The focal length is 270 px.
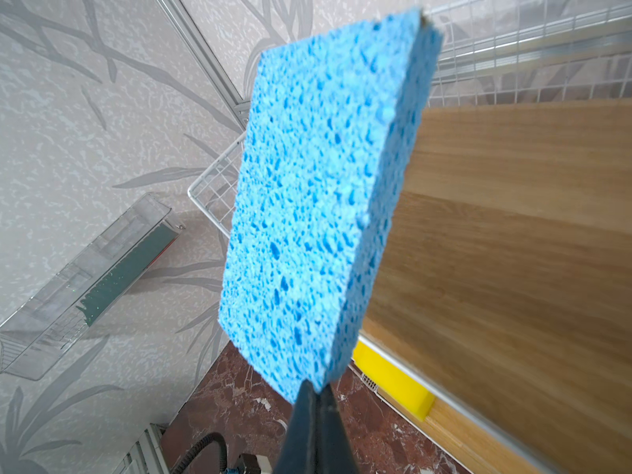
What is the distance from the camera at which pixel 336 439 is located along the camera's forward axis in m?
0.066

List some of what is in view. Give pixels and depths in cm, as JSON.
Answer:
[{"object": "held blue sponge", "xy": [324, 197], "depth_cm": 8.4}]

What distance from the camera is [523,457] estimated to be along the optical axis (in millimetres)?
92

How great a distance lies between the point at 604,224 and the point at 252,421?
0.662 m

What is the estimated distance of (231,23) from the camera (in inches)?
20.68

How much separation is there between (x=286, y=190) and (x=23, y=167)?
637 millimetres

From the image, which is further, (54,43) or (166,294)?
(166,294)

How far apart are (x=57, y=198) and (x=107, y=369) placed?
1.254ft

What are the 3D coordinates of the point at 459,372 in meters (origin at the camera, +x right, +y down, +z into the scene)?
(0.061, 0.054, 0.114)

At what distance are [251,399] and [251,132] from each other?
0.656 m

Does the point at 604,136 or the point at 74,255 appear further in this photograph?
the point at 74,255

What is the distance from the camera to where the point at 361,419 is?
493 mm

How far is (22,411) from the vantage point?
1.735 feet

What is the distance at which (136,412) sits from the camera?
26.93 inches

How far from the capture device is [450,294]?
0.134 metres

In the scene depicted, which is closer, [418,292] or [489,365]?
[489,365]

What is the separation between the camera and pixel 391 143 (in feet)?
0.237

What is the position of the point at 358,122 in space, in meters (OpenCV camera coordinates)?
(0.012, -0.030, 0.076)
